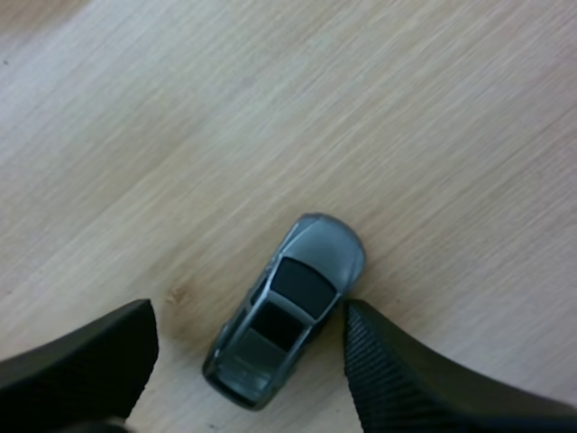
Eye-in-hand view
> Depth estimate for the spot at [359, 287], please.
10.8 cm
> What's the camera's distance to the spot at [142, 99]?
10.6 cm
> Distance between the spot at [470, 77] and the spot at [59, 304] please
14.7 cm
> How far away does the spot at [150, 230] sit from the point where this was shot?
11.0 cm
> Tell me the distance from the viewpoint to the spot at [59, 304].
11.5 cm
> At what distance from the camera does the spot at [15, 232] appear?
11.3 cm
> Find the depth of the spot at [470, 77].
10.0 cm
